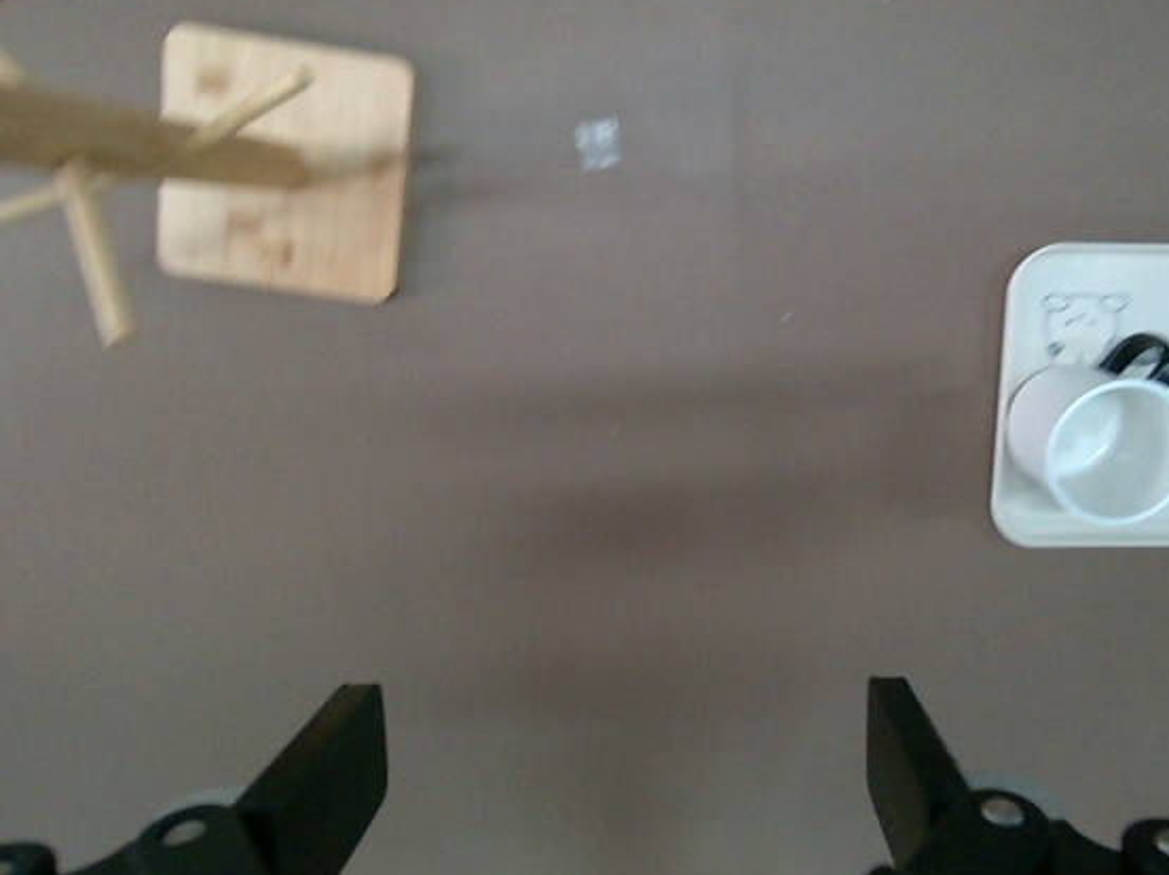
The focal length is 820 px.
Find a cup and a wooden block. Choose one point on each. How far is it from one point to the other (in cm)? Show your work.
Cup: at (1106, 438), depth: about 59.5 cm
Wooden block: at (322, 237), depth: about 55.8 cm
Gap across the image: about 57.4 cm
Depth gap = 59.5 - 55.8 = 3.7 cm
Total distance = sqrt(gap across the image^2 + depth gap^2) = sqrt(57.4^2 + 3.7^2) = 57.5 cm
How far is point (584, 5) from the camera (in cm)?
53.5
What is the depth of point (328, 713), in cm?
13.7
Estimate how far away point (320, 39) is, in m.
0.54
